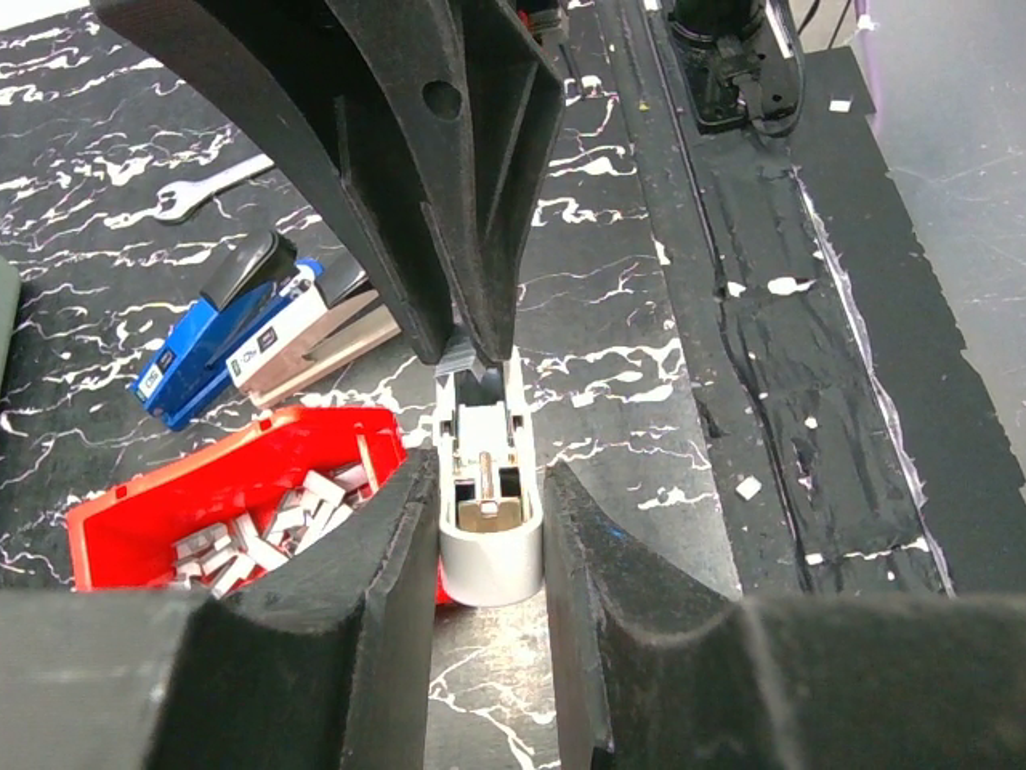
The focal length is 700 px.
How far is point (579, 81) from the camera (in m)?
0.523
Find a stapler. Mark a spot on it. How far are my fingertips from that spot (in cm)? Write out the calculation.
Where the fingertips would meet: at (490, 474), depth: about 14.9 cm
Stapler: at (262, 276), depth: about 45.0 cm
Forward = object depth - fingertip depth = 45.0 - 14.9 = 30.1 cm
Right of the fingertips: about -15.3 cm
Down from the fingertips: about -9.2 cm
Straight-line distance = sqrt(forward^2 + right^2 + down^2) = sqrt(30.1^2 + (-15.3)^2 + (-9.2)^2) = 35.0 cm
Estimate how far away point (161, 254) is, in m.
0.544
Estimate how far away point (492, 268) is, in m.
0.184
